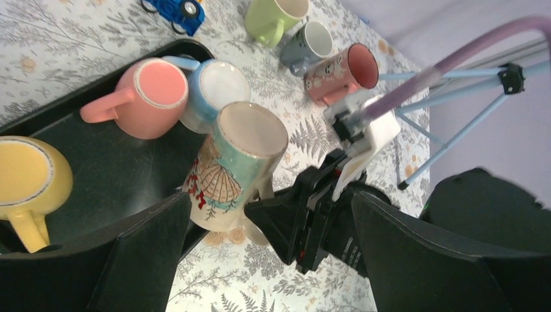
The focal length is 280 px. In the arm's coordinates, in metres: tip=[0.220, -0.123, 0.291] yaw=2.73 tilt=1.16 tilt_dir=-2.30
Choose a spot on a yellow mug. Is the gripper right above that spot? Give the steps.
Yellow mug: pixel (35, 168)
Where the gripper would land: (151, 204)
Offset right in the picture ≈ -0.116 m
Offset up in the picture ≈ 0.025 m
Picture right, in the arm's axes = (cos(yaw), sin(yaw)) = (cos(2.73), sin(2.73)) = (-0.916, 0.400)
Picture up, in the arm's axes = (-sin(yaw), cos(yaw)) = (-0.400, -0.916)
Move = offset right * picture right + offset up * picture up = -0.116 * (-0.916, 0.400) + 0.025 * (-0.400, -0.916) = (0.096, -0.069) m
Goal = tip + move = (0.220, -0.123) + (0.096, -0.069) = (0.316, -0.192) m
Distance to move = sqrt(0.096^2 + (-0.069)^2) = 0.118 m
Lined up (within 0.02 m)? 0.118 >= 0.02, so no
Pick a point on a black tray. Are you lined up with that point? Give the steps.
Black tray: pixel (130, 170)
Where the gripper would land: (151, 204)
Offset right in the picture ≈ -0.029 m
Offset up in the picture ≈ 0.043 m
Picture right, in the arm's axes = (cos(yaw), sin(yaw)) = (cos(2.73), sin(2.73)) = (-0.916, 0.400)
Picture up, in the arm's axes = (-sin(yaw), cos(yaw)) = (-0.400, -0.916)
Move = offset right * picture right + offset up * picture up = -0.029 * (-0.916, 0.400) + 0.043 * (-0.400, -0.916) = (0.009, -0.051) m
Goal = tip + move = (0.220, -0.123) + (0.009, -0.051) = (0.229, -0.174) m
Distance to move = sqrt(0.009^2 + (-0.051)^2) = 0.052 m
Lined up (within 0.02 m)? 0.052 >= 0.02, so no
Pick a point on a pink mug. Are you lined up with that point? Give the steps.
Pink mug: pixel (347, 73)
Where the gripper would land: (151, 204)
Offset right in the picture ≈ 0.276 m
Offset up in the picture ≈ 0.228 m
Picture right, in the arm's axes = (cos(yaw), sin(yaw)) = (cos(2.73), sin(2.73)) = (-0.916, 0.400)
Picture up, in the arm's axes = (-sin(yaw), cos(yaw)) = (-0.400, -0.916)
Move = offset right * picture right + offset up * picture up = 0.276 * (-0.916, 0.400) + 0.228 * (-0.400, -0.916) = (-0.344, -0.098) m
Goal = tip + move = (0.220, -0.123) + (-0.344, -0.098) = (-0.124, -0.221) m
Distance to move = sqrt((-0.344)^2 + (-0.098)^2) = 0.358 m
Lined up (within 0.02 m)? 0.358 >= 0.02, so no
